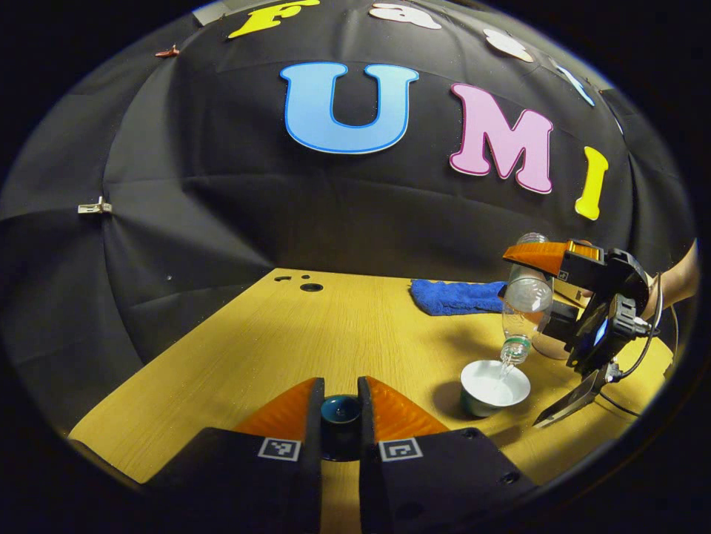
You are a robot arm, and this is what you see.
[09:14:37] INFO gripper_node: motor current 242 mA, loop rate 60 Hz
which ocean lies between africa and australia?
the indian ocean lies between africa and australia.

Along the viewing direction, how far away is point (287, 111) in meters?
I'd say 0.434 m.

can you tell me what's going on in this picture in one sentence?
a gripper in the foreground holds a small dark cup over a wooden table while another gripper on the right tips a clear bottle over a white bowl, with colourful letters on a black cloth behind.

Range to point (270, 275) in meters?
I'd say 0.629 m.

Work out how far the bench at (276, 341) is from the camera's viewpoint. I need it in meters.
Looks like 0.316 m.

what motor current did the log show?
242 mA

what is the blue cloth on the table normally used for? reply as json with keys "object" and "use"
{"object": "blue cloth", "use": "wiping up spills and drying things"}

Find the distance between the teacup at (495, 386) and the camera. I need it in meters.
I'd estimate 0.196 m.

